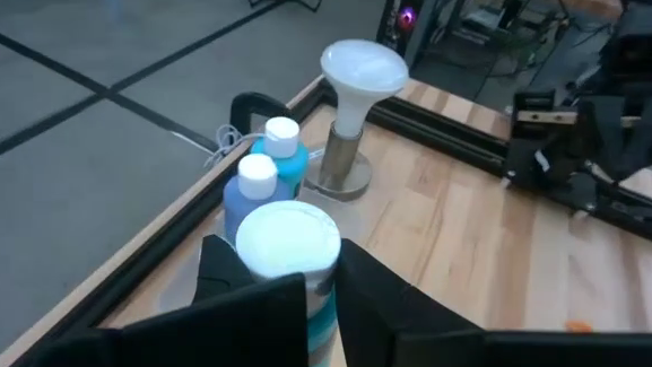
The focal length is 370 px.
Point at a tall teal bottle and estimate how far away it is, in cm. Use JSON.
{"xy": [279, 143], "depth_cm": 28.9}
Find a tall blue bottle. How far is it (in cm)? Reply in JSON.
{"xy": [254, 188], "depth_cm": 25.6}
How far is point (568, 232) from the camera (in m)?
0.484
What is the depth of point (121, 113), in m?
1.810
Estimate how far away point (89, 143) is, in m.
1.636
